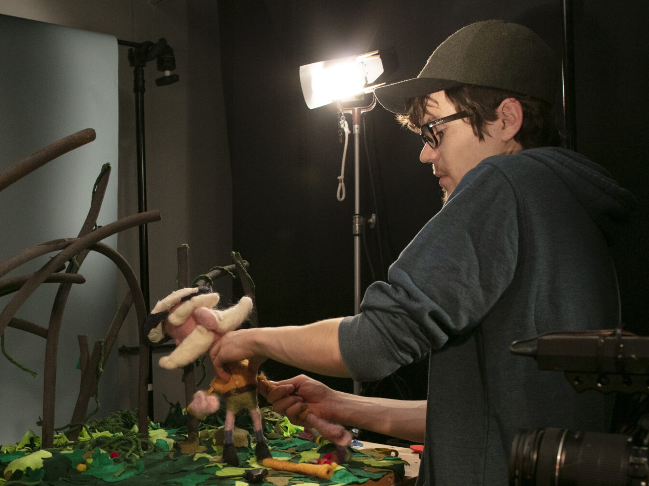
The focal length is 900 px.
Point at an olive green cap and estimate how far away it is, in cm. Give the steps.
Pixel: (482, 64)
Edges: (375, 89), (554, 54)
Apparent size = √((554 − 375)² + (89 − 54)²) = 182 px
Actual size ≈ 26.9 cm
Distance = focal length × actual size / apparent size = 900 × 26.9 / 182 = 133.0 cm
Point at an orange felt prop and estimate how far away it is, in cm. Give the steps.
Pixel: (302, 468)
Edges: (260, 463), (338, 469)
Apparent size = √((338 − 260)² + (469 − 463)²) = 78 px
Actual size ≈ 13.9 cm
Distance = focal length × actual size / apparent size = 900 × 13.9 / 78 = 160.4 cm
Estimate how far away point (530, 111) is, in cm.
135.3
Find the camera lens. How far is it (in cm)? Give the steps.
Pixel: (568, 470)
Edges: (509, 464), (628, 477)
Apparent size = √((628 − 509)² + (477 − 464)²) = 120 px
Actual size ≈ 11.8 cm
Distance = focal length × actual size / apparent size = 900 × 11.8 / 120 = 88.5 cm
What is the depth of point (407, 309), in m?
1.172
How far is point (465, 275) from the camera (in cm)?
116.9
